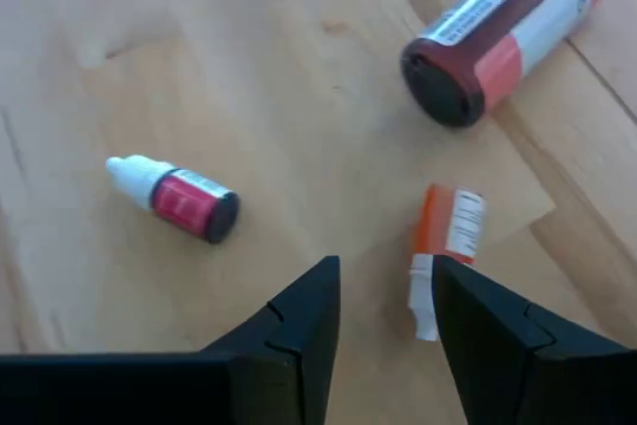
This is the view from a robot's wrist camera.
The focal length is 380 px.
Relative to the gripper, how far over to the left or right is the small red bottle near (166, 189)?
7.2 centimeters to the left
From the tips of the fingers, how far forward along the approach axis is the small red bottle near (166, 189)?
about 2.2 centimeters
